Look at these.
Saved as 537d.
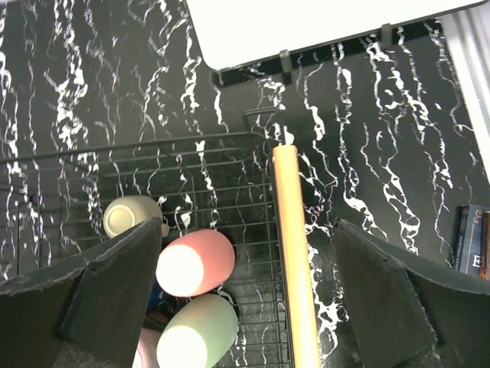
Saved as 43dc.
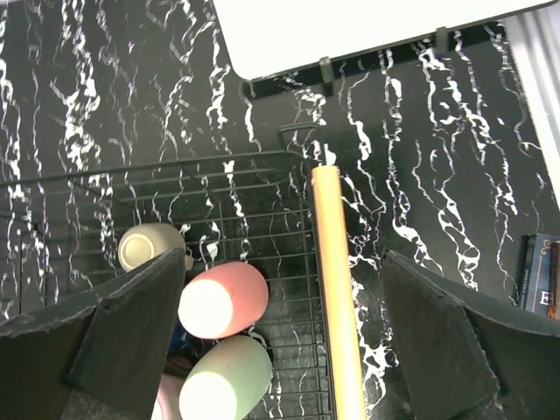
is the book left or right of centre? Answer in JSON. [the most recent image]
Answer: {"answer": "right"}
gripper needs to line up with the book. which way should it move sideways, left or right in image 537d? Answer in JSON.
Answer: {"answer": "right"}
